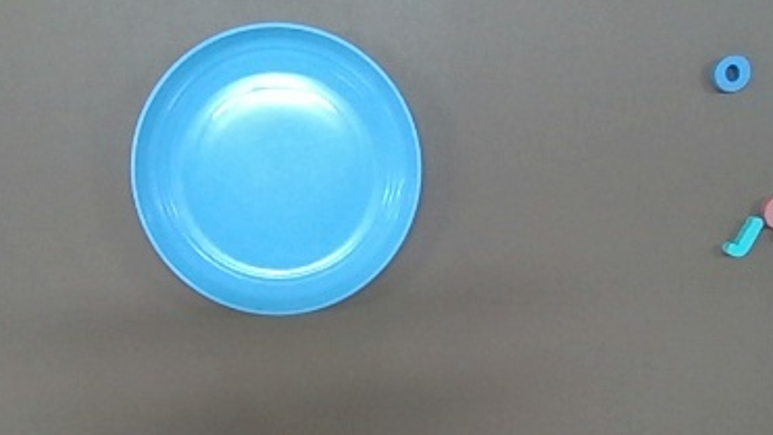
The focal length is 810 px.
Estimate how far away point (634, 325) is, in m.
0.602
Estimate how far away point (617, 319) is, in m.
0.601
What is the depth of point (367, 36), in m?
0.554
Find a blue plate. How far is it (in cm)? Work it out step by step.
Position in the image: (273, 142)
Opposite edges: (276, 23), (276, 313)
Apparent size = 313 − 23 = 290 px
Actual size ≈ 19.7 cm
Distance from the camera = focal length × actual size ÷ apparent size = 810 × 19.7 ÷ 290 = 55.0 cm
